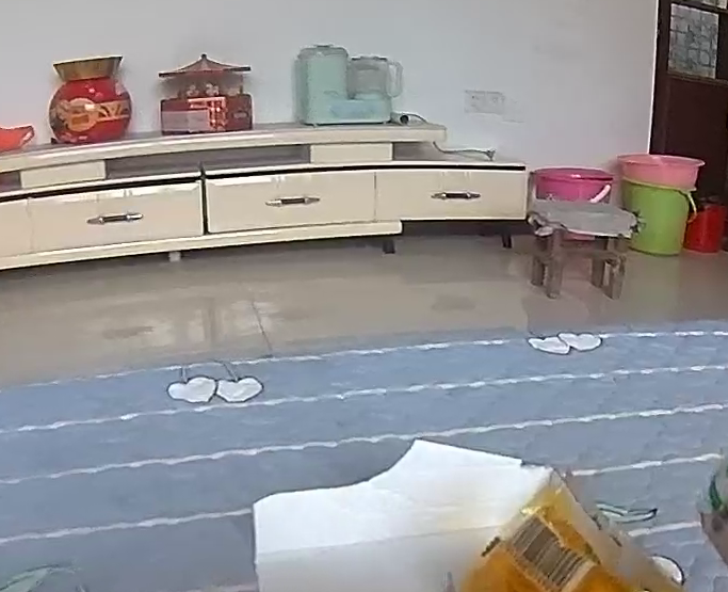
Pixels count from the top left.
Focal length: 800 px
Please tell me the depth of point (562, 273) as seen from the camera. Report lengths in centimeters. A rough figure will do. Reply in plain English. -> The camera sees point (562, 273) at a depth of 240 centimeters.
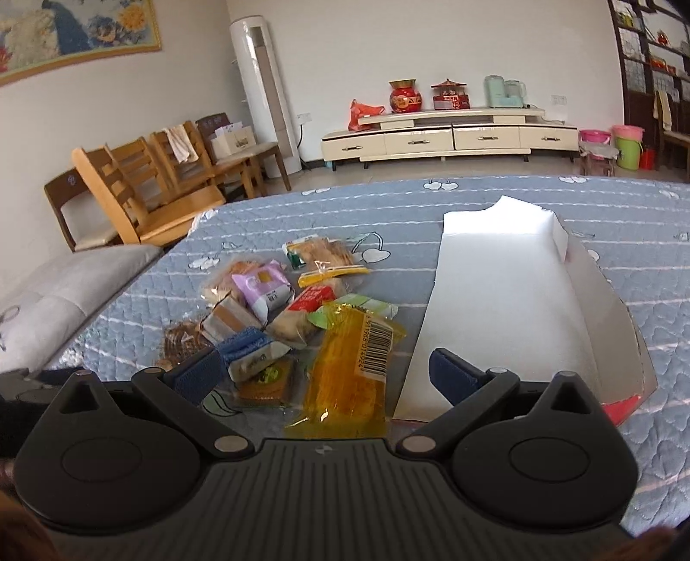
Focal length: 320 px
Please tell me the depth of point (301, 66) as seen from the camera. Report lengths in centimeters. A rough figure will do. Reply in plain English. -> The camera sees point (301, 66) at a depth of 245 centimeters.
